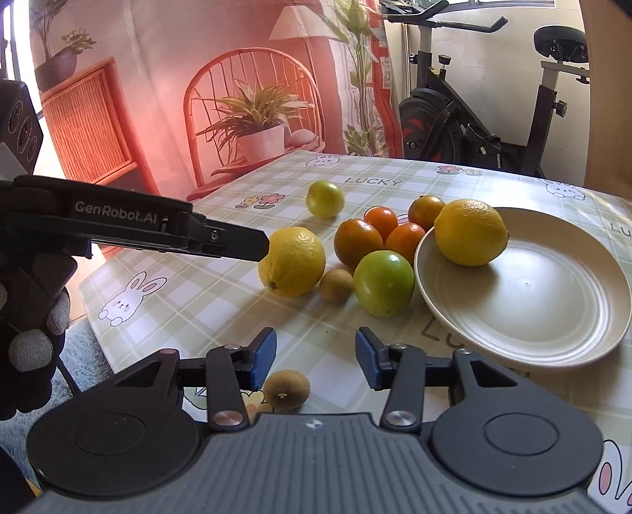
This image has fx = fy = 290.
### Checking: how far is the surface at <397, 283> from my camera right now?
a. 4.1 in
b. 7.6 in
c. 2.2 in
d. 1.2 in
b

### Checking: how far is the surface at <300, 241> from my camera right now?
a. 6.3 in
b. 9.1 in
b

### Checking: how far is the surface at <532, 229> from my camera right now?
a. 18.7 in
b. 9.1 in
b

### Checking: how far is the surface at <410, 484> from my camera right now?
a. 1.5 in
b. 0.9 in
a

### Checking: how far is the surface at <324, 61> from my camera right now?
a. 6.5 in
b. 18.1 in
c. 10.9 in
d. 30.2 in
d

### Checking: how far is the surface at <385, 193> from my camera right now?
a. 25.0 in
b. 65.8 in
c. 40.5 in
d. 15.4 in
d

